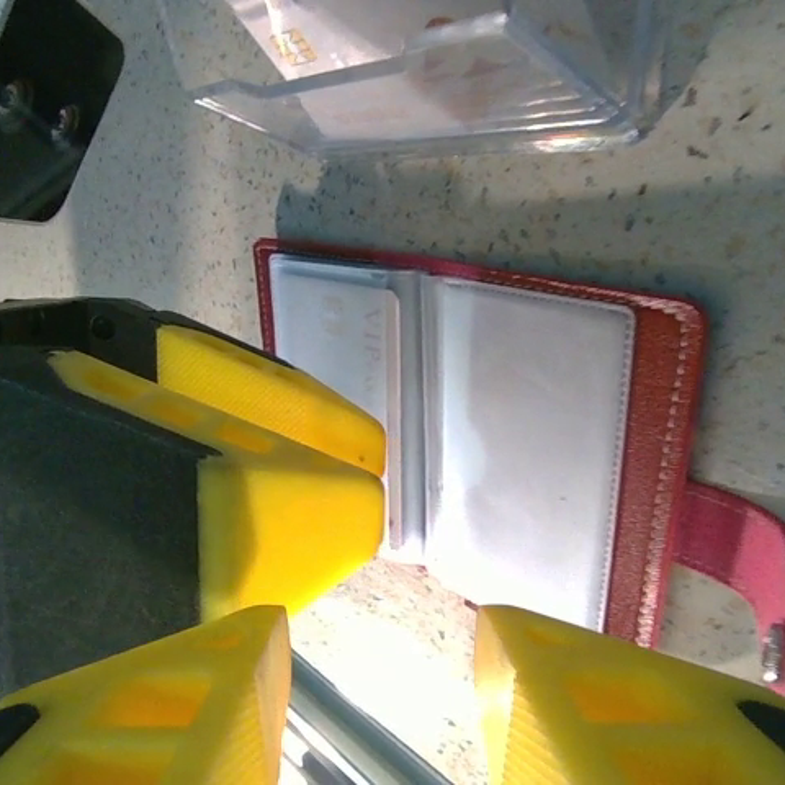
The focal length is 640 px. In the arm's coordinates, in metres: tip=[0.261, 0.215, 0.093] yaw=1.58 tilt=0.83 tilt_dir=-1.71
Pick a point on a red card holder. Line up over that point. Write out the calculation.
Red card holder: pixel (694, 524)
Where the gripper would land: (630, 472)
Offset right in the picture ≈ 0.014 m
Offset up in the picture ≈ -0.009 m
Picture right, in the arm's axes = (cos(yaw), sin(yaw)) = (cos(1.58), sin(1.58)) = (-0.009, 1.000)
Picture up, in the arm's axes = (-sin(yaw), cos(yaw)) = (-1.000, -0.009)
Move = offset right * picture right + offset up * picture up = 0.014 * (-0.009, 1.000) + (-0.009) * (-1.000, -0.009) = (0.009, 0.014) m
New position = tip + move = (0.261, 0.215) + (0.009, 0.014) = (0.270, 0.229) m
Length of the move = sqrt(0.009^2 + 0.014^2) = 0.017 m
Lined up before moving (within 0.02 m)? 0.017 < 0.02, so yes
